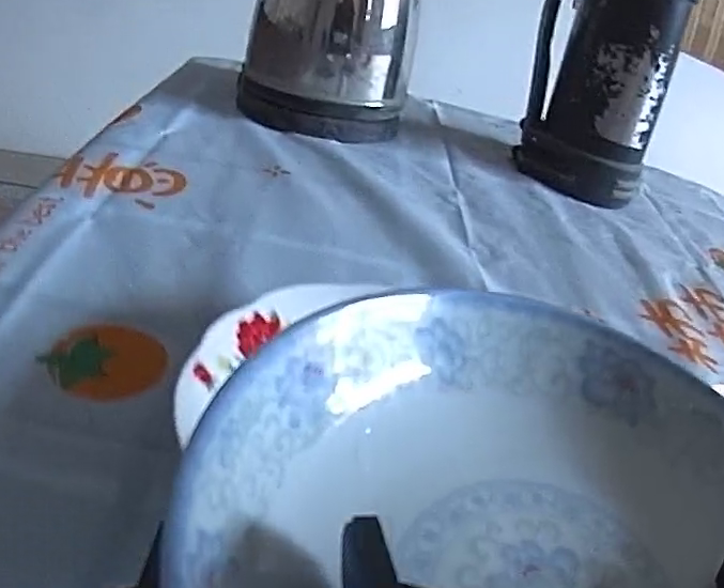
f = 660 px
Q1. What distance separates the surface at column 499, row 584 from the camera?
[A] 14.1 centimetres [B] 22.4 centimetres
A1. A

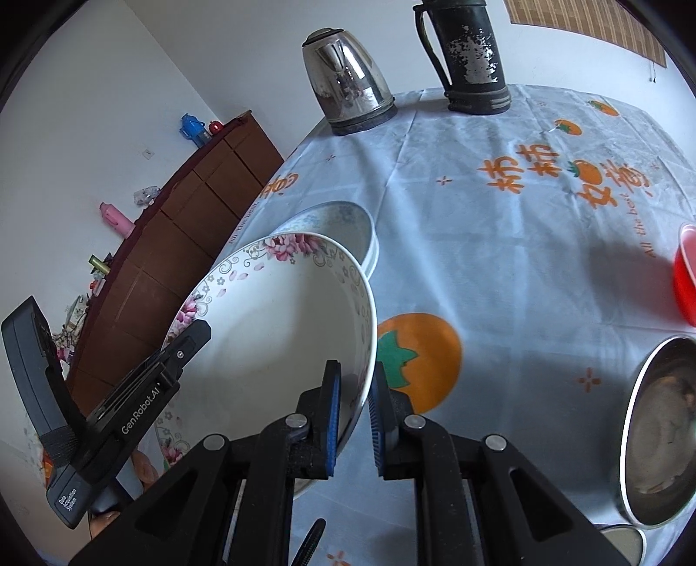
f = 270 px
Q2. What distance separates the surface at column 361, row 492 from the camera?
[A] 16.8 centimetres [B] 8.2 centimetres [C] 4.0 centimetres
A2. A

